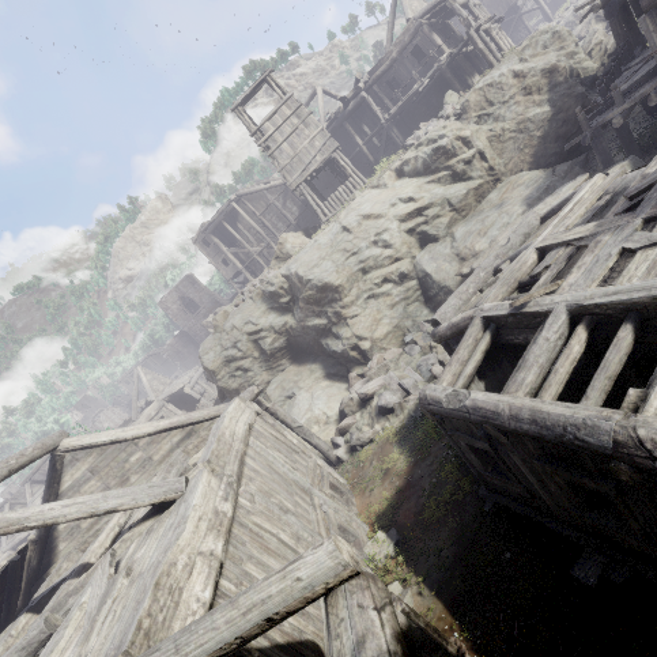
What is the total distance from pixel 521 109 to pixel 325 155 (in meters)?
11.1

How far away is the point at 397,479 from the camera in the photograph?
12700 millimetres

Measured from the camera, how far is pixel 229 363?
23.5 m

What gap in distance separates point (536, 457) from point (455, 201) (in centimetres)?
1601

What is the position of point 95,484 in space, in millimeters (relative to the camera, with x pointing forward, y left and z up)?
(13074, 6833, -4674)

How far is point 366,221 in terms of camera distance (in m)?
20.7

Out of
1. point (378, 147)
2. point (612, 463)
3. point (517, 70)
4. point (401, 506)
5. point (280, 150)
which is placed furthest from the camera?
point (378, 147)

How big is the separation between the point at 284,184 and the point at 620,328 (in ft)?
144

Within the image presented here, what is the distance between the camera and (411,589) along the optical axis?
9.08 metres

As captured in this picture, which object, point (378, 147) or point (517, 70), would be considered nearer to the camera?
point (517, 70)

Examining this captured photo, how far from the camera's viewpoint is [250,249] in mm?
48085

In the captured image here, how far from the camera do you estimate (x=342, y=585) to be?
3864 millimetres

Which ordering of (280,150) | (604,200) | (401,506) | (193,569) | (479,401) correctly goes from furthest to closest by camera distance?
(280,150) → (401,506) → (604,200) → (479,401) → (193,569)

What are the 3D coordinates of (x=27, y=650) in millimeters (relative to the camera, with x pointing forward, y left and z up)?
(8320, 5764, -6226)

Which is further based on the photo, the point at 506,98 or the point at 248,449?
the point at 506,98

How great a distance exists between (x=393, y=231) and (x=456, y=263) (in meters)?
3.37

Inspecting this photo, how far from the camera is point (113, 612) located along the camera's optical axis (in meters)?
5.82

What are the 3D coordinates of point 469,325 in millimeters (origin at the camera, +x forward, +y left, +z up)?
(8989, -2994, 37)

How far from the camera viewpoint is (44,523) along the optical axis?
8235 mm

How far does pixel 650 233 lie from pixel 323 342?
15155 millimetres

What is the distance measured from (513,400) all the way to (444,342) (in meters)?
5.33

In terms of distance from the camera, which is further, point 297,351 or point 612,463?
point 297,351

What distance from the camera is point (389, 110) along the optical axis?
3231 cm
